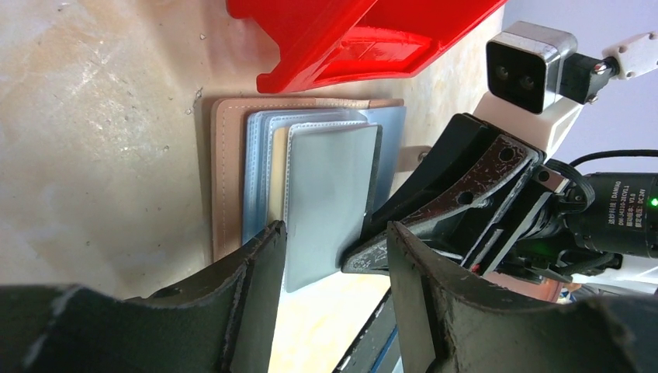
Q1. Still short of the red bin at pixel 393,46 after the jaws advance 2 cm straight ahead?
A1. yes

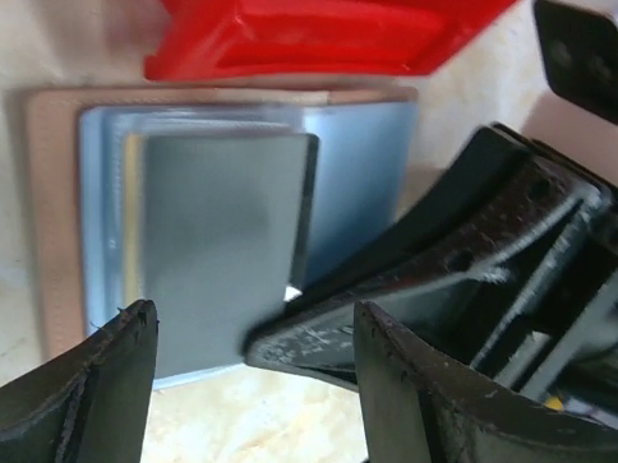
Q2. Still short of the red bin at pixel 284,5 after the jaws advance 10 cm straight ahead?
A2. no

